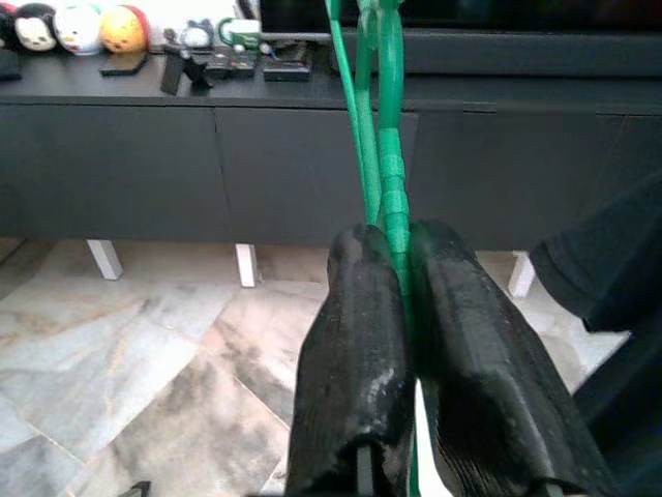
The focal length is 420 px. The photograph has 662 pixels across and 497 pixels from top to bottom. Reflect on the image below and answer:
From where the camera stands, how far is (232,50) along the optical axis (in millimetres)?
1025

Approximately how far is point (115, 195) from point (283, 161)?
0.395m

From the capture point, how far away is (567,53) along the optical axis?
86.0cm

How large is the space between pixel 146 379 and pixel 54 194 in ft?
1.544

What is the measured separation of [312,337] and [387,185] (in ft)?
0.142

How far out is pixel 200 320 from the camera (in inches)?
43.97

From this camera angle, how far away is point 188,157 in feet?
2.831

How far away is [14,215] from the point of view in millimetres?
967

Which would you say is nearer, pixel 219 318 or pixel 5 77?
pixel 5 77

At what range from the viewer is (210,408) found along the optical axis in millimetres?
911

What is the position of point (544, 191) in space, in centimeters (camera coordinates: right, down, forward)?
(45.7, -11.2, 88.0)

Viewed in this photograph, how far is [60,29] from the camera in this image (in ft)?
3.307

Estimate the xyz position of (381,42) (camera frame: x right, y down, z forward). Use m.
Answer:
(0.011, -0.045, 0.093)

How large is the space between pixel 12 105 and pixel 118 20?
34.4 cm

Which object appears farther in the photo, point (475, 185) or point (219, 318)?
point (219, 318)

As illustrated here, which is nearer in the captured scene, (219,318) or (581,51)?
(581,51)

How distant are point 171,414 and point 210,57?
791mm

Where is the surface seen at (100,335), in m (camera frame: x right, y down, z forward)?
(-0.598, 0.240, 1.077)

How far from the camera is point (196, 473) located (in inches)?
31.64

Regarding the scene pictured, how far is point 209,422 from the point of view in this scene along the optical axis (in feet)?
2.897

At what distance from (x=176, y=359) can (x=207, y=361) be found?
0.077m
